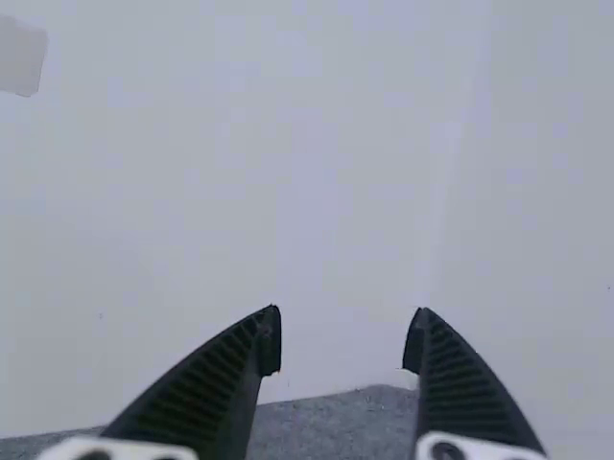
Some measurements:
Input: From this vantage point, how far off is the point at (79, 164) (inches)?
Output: 15.4 in or so.
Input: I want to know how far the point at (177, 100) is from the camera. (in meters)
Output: Depth: 0.410 m.
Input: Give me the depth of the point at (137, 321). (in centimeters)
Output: That's 45.2 cm.
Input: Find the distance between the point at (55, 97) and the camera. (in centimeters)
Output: 37.2 cm from the camera.
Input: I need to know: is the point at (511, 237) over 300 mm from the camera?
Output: yes
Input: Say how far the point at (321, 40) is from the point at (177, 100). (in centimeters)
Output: It comes to 16.0 cm.
